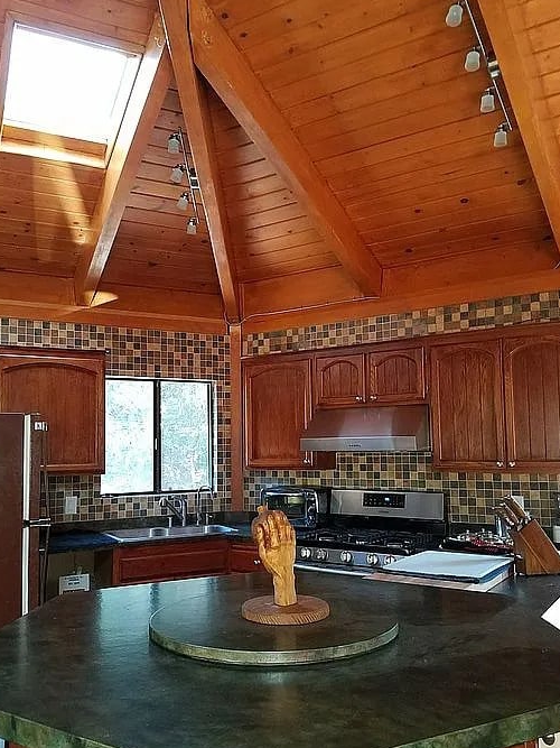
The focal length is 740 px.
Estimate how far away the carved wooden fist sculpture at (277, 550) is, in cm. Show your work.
Edge pixels: (260, 506), (291, 605)
Real size ≈ 24.5 cm
Apparent size = √((291 - 260)² + (605 - 506)²) = 104 px
Distance from the camera = focal length × real size / apparent size = 740 × 24.5 / 104 = 174.3 cm
